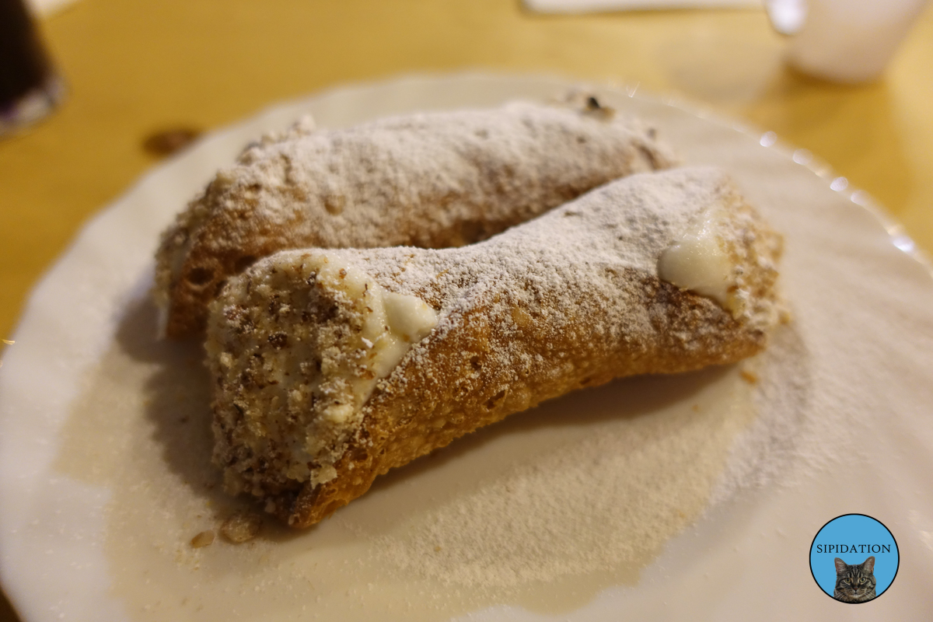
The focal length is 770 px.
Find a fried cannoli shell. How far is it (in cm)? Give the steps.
Pixel: (479, 331)
Edge pixels: (218, 415), (777, 238)
Size in the image = √((777 - 218)² + (415 - 238)²) = 586 px
Physical size ≈ 13.0 cm
Distance = focal length · physical size / size in the image = 770 · 13.0 / 586 = 17.1 cm
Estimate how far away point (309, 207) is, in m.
0.194
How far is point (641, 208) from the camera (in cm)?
18.7
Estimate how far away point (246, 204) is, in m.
0.189
